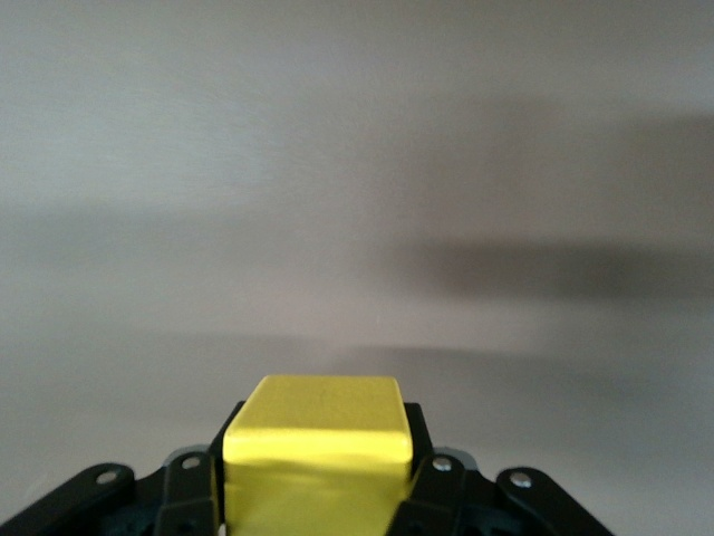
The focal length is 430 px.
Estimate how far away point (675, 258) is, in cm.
22.0
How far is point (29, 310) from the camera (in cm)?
23.2
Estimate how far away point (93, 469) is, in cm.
11.1
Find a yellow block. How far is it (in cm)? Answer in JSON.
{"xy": [318, 446], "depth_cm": 12.0}
